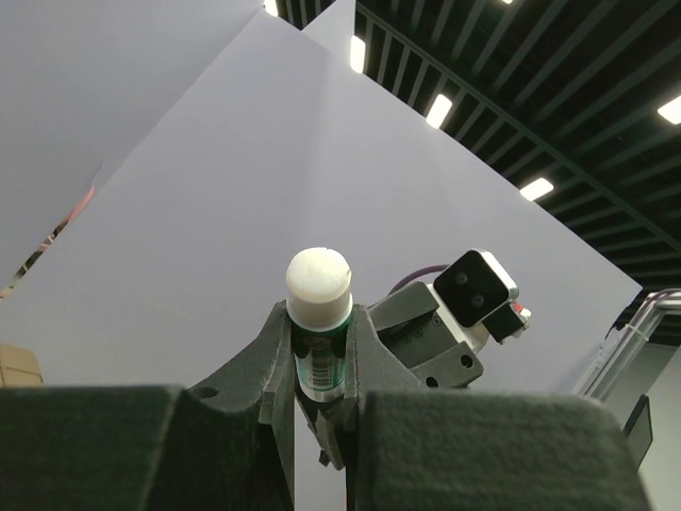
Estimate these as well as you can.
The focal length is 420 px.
Input: closest to cam between the surface at (x=128, y=184) and the surface at (x=378, y=80)?
Output: the surface at (x=128, y=184)
Input: Estimate the distance between the camera and the surface at (x=221, y=386). I need it in centimeters.
Output: approximately 7.7 centimeters
Input: Tell me which of the surface at (x=595, y=48) and the surface at (x=399, y=266) is more distant from the lens.
Output: the surface at (x=595, y=48)
Input: Is the surface at (x=51, y=279) out past 180 centimeters from the camera?
Output: no
